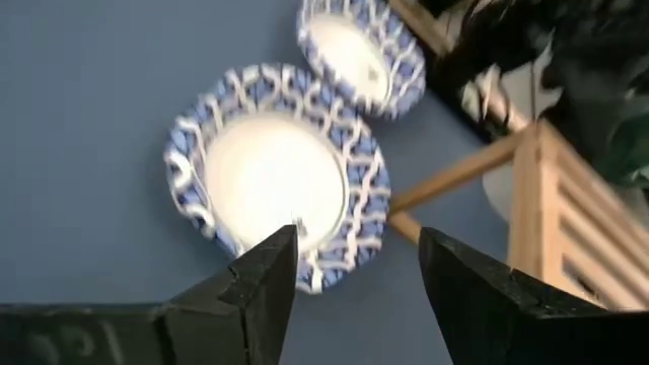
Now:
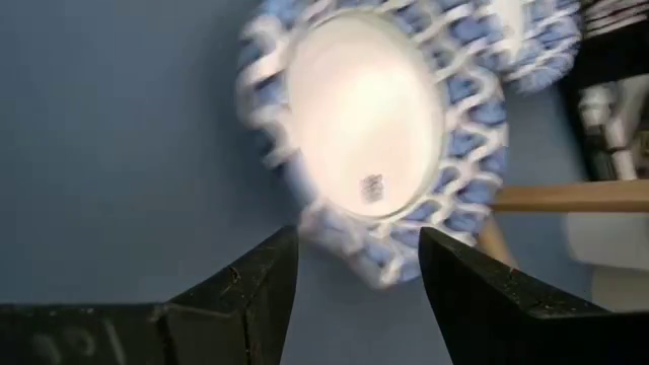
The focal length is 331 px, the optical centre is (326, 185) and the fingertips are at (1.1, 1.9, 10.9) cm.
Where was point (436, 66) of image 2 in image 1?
[319, 126]
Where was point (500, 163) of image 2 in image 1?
[384, 177]
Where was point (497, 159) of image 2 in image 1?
[381, 175]
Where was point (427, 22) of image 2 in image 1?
[294, 98]
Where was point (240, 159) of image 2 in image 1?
[181, 240]
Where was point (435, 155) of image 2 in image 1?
[345, 186]
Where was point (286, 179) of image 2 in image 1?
[218, 245]
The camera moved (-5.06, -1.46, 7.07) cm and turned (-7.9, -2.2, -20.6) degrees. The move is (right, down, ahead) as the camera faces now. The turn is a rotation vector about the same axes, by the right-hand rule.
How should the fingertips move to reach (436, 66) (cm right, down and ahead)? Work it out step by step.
Match in image 1: (319, 126)
Lens distortion: small
Corrected for the turn = (319, 126) rotated by (7.9, 2.2, 20.6) degrees = (362, 82)
Parallax in x = 362 - 436 = -74 px
Pixels from centre = 362 - 326 = 36 px
Depth = (focal length × move right - pixels from centre × move ahead) / parallax = (331 × (-5.06) - 36 × 7.07) / (-74) = (-1674.86 - 254.52) / (-74) = -1929.38 / (-74) = 26.1 cm
Right of the camera = (x - centre x) × depth / focal length = (436 - 326) × 26.1 / 331 = 8.7 cm
Down from the camera = (y - centre y) × depth / focal length = (66 - 185) × 26.1 / 331 = -9.4 cm
From the fingertips = (right, down, depth) - fingertips = (8.7, -9.4, 26.1) - (1.1, 1.9, 10.9) = (7.6, -11.3, 15.2) cm
Would the fingertips close on that exact spot? no
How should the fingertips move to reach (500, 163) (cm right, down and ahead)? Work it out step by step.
Match in image 1: (384, 177)
Lens distortion: small
Corrected for the turn = (384, 177) rotated by (7.9, 2.2, 20.6) degrees = (405, 155)
Parallax in x = 405 - 500 = -95 px
Pixels from centre = 405 - 326 = 79 px
Depth = (focal length × move right - pixels from centre × move ahead) / parallax = (331 × (-5.06) - 79 × 7.07) / (-95) = (-1674.86 - 558.53) / (-95) = -2233.39 / (-95) = 23.5 cm
Right of the camera ≈ 12.5 cm
Down from the camera ≈ -1.5 cm
From the fingertips = (right, down, depth) - fingertips = (12.5, -1.5, 23.5) - (1.1, 1.9, 10.9) = (11.4, -3.4, 12.6) cm
Would the fingertips close on that exact spot? no
